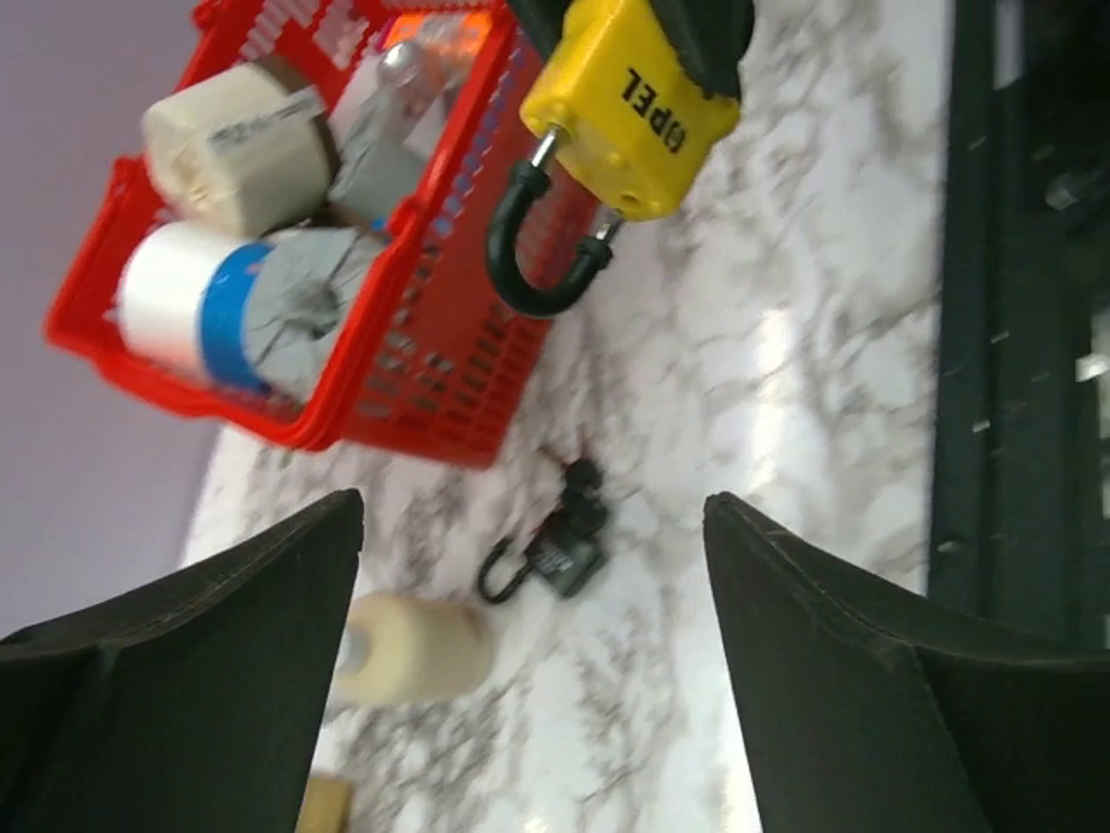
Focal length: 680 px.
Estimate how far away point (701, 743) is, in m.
0.47
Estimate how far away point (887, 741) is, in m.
0.07
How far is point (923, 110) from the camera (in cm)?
53.1
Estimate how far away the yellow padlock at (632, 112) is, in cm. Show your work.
True size ≈ 4.4 cm
Edge pixels: (563, 36), (692, 179)
Size in pixels = √((692 - 563)² + (179 - 36)²) = 193 px
Distance from the camera = focal length × true size / size in pixels = 680 × 4.4 / 193 = 15.5 cm
